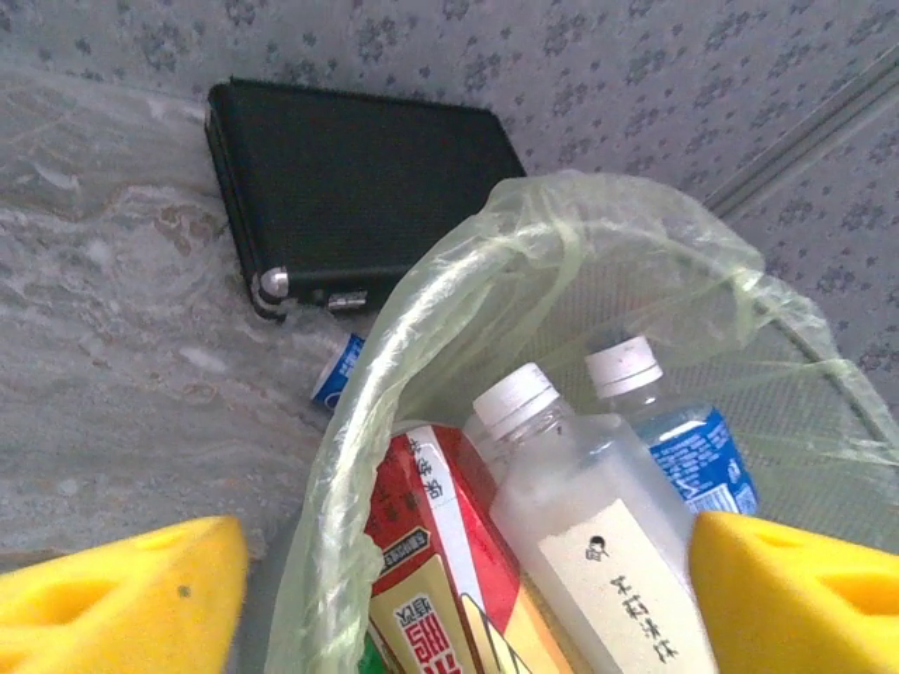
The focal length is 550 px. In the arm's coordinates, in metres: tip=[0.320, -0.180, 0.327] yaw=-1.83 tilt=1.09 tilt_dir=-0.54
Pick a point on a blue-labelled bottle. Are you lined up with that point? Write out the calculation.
Blue-labelled bottle: at (703, 461)
Spot straight below the gripper: (391, 576)
Gap right in the image ≈ 0.143 m
Gap up in the image ≈ 0.060 m
Image right, in the arm's axes = (cos(yaw), sin(yaw)) = (cos(-1.83), sin(-1.83)) = (-0.256, -0.967)
Image up, in the arm's axes = (-sin(yaw), cos(yaw)) = (0.967, -0.256)
Move = gap right × image right + gap up × image up = 0.143 × (-0.256, -0.967) + 0.060 × (0.967, -0.256) = (0.021, -0.154) m
Goal = tip + move = (0.320, -0.180) + (0.021, -0.154) = (0.341, -0.334) m
Length of the move = √(0.021² + (-0.154)²) = 0.155 m
Lined up (within 0.02 m)? 0.155 ≥ 0.02, so no
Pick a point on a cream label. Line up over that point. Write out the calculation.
Cream label: at (621, 583)
Spot straight below the gripper: (391, 576)
Gap right in the image ≈ 0.090 m
Gap up in the image ≈ 0.009 m
Image right, in the arm's axes = (cos(yaw), sin(yaw)) = (cos(-1.83), sin(-1.83)) = (-0.256, -0.967)
Image up, in the arm's axes = (-sin(yaw), cos(yaw)) = (0.967, -0.256)
Move = gap right × image right + gap up × image up = 0.090 × (-0.256, -0.967) + 0.009 × (0.967, -0.256) = (-0.014, -0.089) m
Goal = tip + move = (0.320, -0.180) + (-0.014, -0.089) = (0.306, -0.269) m
Length of the move = √((-0.014)² + (-0.089)²) = 0.090 m
Lined up before the move (within 0.02 m)? 0.090 ≥ 0.02, so no
